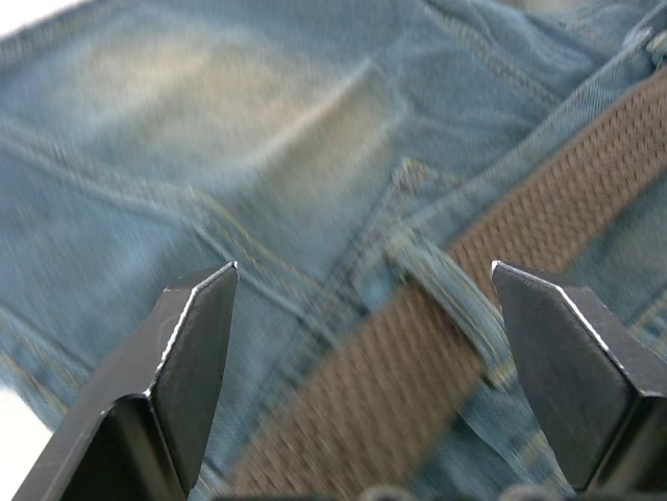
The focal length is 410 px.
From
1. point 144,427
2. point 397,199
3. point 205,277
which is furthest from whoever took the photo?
point 397,199

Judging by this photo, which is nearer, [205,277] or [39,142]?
[205,277]

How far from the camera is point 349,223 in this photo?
0.572 feet

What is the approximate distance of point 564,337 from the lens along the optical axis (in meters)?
0.072

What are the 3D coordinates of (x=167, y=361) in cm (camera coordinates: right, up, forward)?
(-2.6, -1.7, 6.2)

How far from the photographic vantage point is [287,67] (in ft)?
0.768

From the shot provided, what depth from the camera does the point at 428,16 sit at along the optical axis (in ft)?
0.807

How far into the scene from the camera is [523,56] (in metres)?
0.231

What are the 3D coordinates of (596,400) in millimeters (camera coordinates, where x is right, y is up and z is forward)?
(41, -24, 64)

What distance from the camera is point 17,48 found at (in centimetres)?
22.4

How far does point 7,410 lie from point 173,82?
0.564ft

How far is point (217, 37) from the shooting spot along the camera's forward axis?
0.240m

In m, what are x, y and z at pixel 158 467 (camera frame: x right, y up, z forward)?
(-0.028, -0.034, 0.064)

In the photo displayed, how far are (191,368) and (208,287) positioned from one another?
0.055 ft

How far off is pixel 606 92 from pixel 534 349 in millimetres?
195

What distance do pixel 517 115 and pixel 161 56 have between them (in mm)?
201

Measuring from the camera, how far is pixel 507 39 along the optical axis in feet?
0.772

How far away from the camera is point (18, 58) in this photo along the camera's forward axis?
22.2cm

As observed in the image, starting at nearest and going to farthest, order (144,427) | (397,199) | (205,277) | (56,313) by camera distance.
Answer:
(144,427)
(205,277)
(56,313)
(397,199)

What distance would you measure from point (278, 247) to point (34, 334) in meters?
0.090

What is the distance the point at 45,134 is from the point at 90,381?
0.195 m

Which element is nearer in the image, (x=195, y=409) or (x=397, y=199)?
(x=195, y=409)

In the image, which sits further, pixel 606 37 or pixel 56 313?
pixel 606 37
